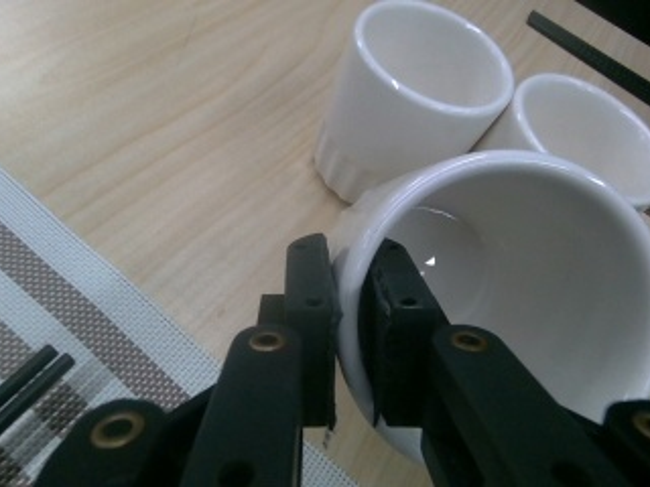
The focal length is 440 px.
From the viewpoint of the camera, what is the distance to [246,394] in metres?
0.059

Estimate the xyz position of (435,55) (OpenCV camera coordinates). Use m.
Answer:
(0.046, -0.079, 0.187)

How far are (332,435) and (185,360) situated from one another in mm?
57

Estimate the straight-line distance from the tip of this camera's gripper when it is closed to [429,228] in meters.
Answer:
0.064

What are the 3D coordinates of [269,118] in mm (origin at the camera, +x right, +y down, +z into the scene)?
(-28, -62, 217)

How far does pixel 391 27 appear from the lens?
17.6 cm

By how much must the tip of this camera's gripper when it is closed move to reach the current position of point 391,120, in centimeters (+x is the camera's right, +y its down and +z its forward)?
(1.9, -5.0, 4.1)

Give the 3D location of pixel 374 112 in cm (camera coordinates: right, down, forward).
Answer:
(1.7, -4.6, 15.6)

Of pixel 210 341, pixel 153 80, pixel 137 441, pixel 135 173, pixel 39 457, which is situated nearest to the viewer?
pixel 137 441

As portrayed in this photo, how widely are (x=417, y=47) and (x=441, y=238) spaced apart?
83 millimetres

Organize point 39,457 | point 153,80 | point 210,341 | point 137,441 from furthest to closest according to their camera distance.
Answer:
1. point 153,80
2. point 210,341
3. point 39,457
4. point 137,441

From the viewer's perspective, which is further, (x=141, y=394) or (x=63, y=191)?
(x=63, y=191)

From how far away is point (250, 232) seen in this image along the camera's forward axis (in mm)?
182

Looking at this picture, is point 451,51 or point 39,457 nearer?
point 39,457

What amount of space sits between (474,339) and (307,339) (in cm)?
2.8

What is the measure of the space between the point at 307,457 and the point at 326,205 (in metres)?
0.104

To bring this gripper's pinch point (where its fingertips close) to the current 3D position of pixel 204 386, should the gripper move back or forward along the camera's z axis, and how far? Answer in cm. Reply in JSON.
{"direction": "forward", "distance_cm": 3.3}

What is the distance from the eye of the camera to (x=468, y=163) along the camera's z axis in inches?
3.63

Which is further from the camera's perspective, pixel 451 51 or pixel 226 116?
pixel 226 116

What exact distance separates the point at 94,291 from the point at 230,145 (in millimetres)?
89

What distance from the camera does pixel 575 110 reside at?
7.18 inches

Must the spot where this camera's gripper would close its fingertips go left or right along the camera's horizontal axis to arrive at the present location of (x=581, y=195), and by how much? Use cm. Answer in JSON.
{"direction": "right", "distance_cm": 5.2}

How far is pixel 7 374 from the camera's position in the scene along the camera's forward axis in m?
0.131

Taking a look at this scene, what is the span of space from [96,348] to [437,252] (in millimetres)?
125

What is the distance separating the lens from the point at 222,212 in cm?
18.3

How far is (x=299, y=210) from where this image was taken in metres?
0.195

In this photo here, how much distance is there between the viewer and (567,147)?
189mm
